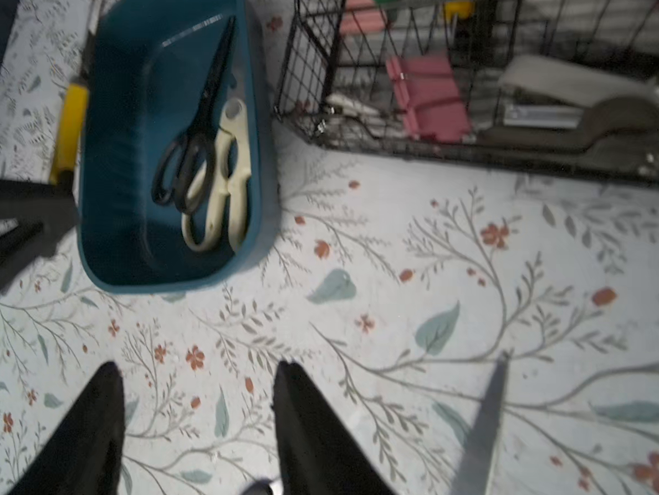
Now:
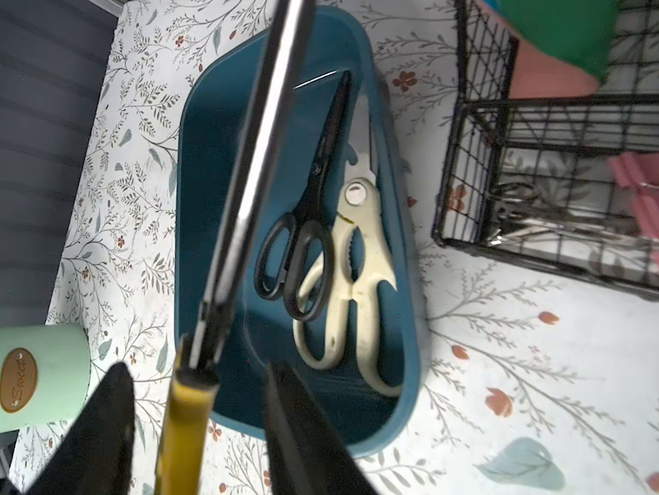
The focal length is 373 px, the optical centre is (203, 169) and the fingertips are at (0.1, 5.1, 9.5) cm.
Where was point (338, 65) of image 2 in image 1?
[224, 9]
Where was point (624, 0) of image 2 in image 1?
out of view
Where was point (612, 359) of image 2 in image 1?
[386, 205]
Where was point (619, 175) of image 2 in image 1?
[390, 70]
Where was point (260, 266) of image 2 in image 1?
[158, 180]
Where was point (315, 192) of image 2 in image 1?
[204, 113]
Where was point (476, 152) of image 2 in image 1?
[310, 61]
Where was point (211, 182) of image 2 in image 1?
[116, 110]
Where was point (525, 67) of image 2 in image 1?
[350, 10]
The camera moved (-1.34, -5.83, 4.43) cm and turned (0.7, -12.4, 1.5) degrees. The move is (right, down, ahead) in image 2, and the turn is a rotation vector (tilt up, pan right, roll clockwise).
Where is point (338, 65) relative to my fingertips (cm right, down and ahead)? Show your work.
In image 1: (224, 9)
Lens distortion: small, but non-square pixels can throw off triangulation
Estimated depth ≈ 28.0 cm
Right of the camera ≈ 10.2 cm
Down from the camera ≈ -7.2 cm
Offset = (right, down, depth) − fingertips = (10.2, -7.2, 28.0) − (0.1, 5.1, 9.5) = (10.1, -12.3, 18.5) cm
Between the fingers? no
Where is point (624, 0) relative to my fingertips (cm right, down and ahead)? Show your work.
In image 1: out of view, so can't triangulate
Estimated depth ≈ 18.5 cm
Right of the camera ≈ 21.0 cm
Down from the camera ≈ -7.8 cm
Offset = (right, down, depth) − fingertips = (21.0, -7.8, 18.5) − (0.1, 5.1, 9.5) = (20.9, -12.9, 9.0) cm
Between the fingers? no
